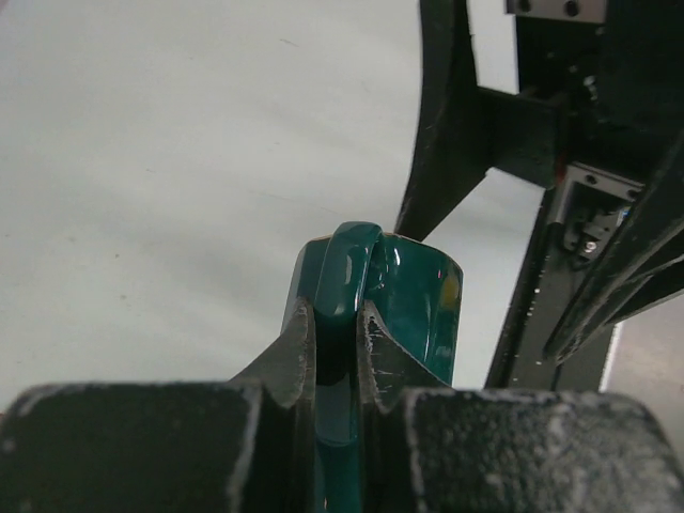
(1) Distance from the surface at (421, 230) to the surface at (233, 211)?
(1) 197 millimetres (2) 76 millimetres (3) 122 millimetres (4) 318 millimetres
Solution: (4)
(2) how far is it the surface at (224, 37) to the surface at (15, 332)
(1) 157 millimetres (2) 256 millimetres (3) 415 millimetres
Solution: (3)
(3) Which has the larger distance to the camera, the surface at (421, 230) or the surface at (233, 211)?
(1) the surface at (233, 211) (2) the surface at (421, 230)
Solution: (1)
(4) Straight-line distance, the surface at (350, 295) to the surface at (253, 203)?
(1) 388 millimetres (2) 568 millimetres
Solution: (1)
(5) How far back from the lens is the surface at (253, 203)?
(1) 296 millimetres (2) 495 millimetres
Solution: (2)
